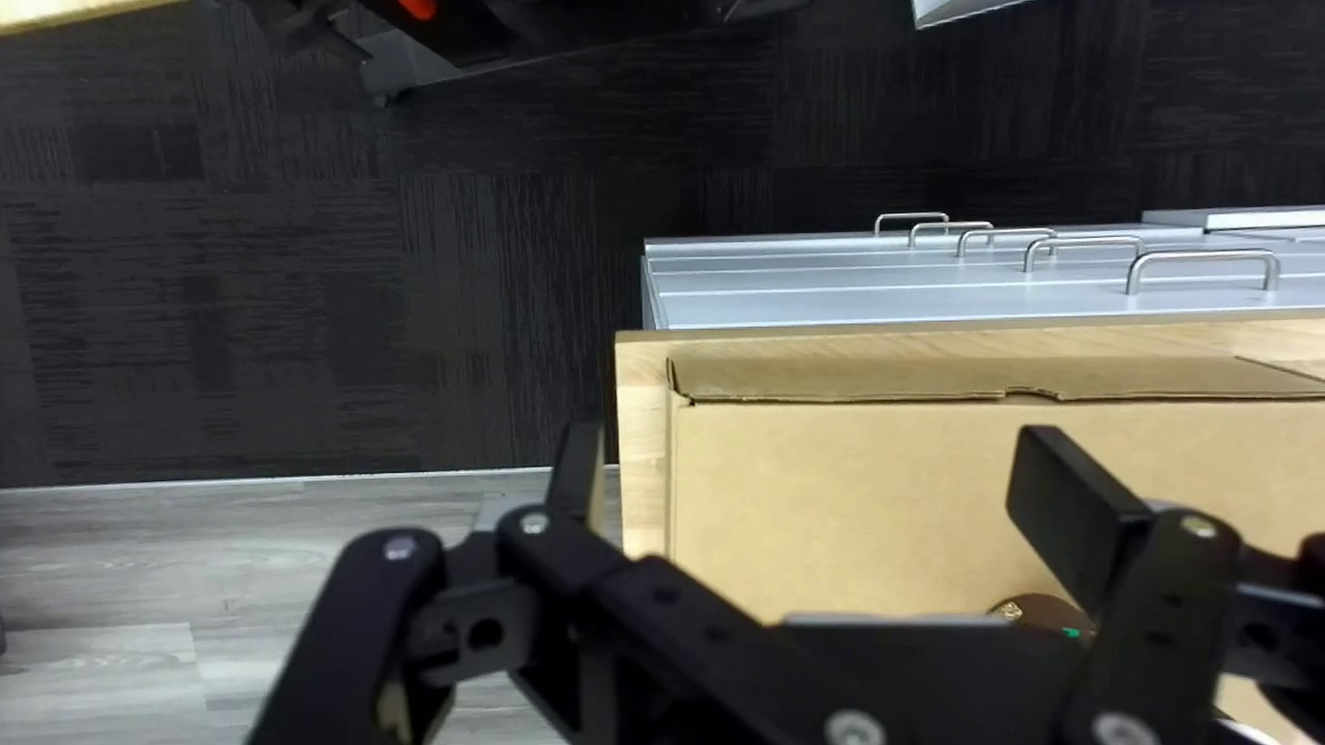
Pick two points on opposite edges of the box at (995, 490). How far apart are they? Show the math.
Actual size ≈ 12.1 cm
Edges: (995, 602), (996, 360)
Size in the image = √((996 - 995)² + (602 - 360)²) = 242 px
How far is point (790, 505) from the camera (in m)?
0.341
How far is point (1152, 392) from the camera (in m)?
0.347
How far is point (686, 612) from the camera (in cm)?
8.8
